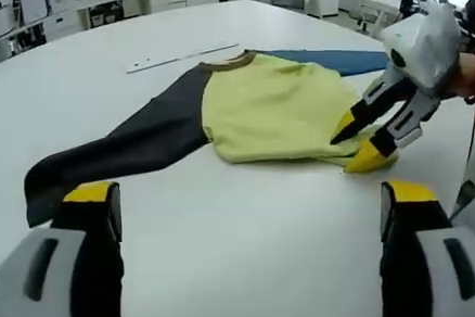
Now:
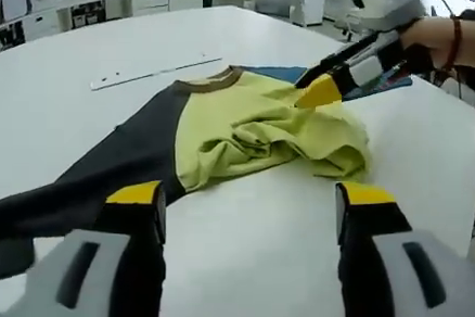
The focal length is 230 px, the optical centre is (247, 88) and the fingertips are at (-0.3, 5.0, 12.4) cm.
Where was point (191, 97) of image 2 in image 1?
[213, 74]
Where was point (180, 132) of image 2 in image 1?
[205, 102]
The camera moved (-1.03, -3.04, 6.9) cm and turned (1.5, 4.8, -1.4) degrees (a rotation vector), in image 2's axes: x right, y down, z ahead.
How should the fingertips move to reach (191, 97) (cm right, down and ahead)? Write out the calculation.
Match in image 1: (213, 74)
Lens distortion: small
Corrected for the turn = (213, 74) rotated by (-1.5, -4.8, 1.4) degrees = (193, 79)
Shift in y = 79 - 97 = -18 px
Pixels from centre = 79 - 88 = -9 px
Depth = (focal length * move down - pixels from centre * move ahead) / shift = (230 * (-3.04) - (-9) * 6.9) / (-18) = (-699.2 - (-62.1)) / (-18) = -637.1 / (-18) = 35.4 cm
Right of the camera ~ -8.9 cm
Down from the camera ~ 1.4 cm
From the fingertips = (right, down, depth) - fingertips = (-8.9, 1.4, 35.4) - (-0.3, 5.0, 12.4) = (-8.6, -3.6, 23.0) cm
Between the fingers? no
